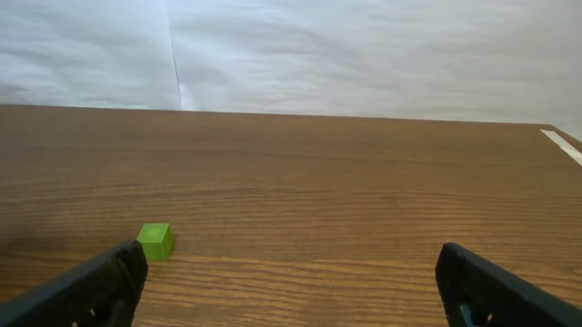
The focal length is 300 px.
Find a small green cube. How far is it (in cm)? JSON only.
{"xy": [156, 237], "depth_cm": 30.1}
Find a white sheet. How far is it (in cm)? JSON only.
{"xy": [85, 49], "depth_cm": 57.0}
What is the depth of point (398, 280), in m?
0.293
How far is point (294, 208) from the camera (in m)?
0.381
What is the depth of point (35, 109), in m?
0.616
